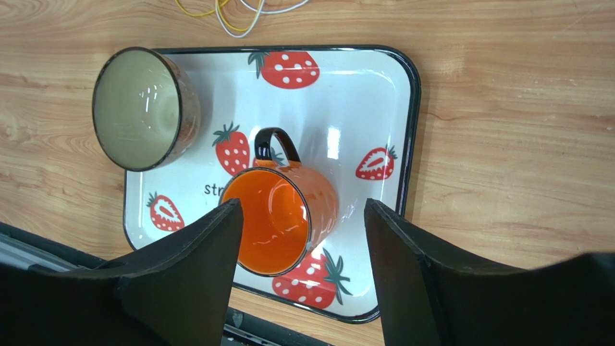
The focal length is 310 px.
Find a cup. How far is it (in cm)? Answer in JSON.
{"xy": [298, 226], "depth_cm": 31.1}
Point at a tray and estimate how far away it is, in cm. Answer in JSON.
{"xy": [344, 112], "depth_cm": 30.4}
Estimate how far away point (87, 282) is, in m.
0.045
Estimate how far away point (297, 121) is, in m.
0.325
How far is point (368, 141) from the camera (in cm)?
29.7
